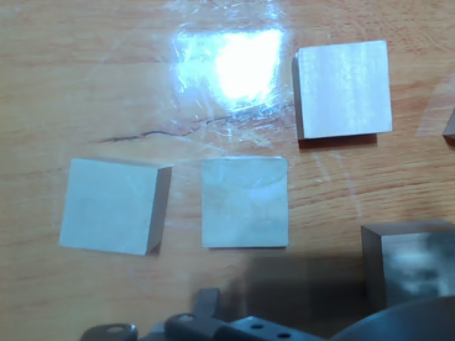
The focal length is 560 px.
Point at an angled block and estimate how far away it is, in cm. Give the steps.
Pixel: (340, 71)
Edges: (294, 93), (389, 86)
Apparent size = √((389 − 294)² + (93 − 86)²) = 95 px
Physical size ≈ 6.2 cm
Distance = focal length × physical size ÷ apparent size = 560 × 6.2 ÷ 95 = 36.5 cm
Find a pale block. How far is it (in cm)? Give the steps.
Pixel: (244, 181)
Edges: (245, 157), (245, 246)
Apparent size = 246 − 157 = 89 px
Physical size ≈ 5.9 cm
Distance = focal length × physical size ÷ apparent size = 560 × 5.9 ÷ 89 = 37.1 cm
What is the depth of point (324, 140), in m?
0.43
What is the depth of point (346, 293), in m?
0.43
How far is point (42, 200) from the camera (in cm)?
42.8
